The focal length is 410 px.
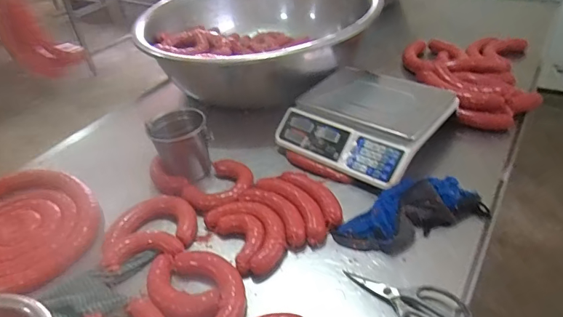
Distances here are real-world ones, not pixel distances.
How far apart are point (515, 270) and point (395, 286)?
103.8 centimetres

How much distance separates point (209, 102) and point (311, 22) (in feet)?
1.53

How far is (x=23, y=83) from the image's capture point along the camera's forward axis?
236.4 cm

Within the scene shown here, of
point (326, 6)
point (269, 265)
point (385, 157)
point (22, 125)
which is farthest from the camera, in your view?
point (22, 125)

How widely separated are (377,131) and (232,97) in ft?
1.50

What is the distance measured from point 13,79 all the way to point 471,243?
261.8 centimetres

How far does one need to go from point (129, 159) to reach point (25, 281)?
0.41 m

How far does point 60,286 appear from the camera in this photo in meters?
0.71

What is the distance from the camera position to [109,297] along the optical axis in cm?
69.8

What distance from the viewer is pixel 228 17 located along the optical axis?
4.681ft

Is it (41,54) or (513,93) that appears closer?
(41,54)

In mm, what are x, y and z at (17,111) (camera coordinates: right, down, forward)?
(-1584, -281, 2438)

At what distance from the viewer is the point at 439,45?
126.1 cm

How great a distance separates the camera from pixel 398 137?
85.9cm

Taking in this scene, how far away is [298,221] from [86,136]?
2.404 ft

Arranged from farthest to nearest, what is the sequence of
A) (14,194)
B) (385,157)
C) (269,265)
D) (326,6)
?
1. (326,6)
2. (14,194)
3. (385,157)
4. (269,265)

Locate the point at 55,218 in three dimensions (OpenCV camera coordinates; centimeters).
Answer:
(-48.3, 12.8, 87.0)

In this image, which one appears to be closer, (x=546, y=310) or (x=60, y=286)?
(x=60, y=286)

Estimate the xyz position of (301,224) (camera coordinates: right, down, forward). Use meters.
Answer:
(0.038, 0.125, 0.773)

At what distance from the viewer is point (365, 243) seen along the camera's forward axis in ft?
2.44

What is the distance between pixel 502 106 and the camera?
94.5 cm

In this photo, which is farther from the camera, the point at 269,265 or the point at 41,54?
the point at 41,54

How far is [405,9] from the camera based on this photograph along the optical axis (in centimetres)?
210.9
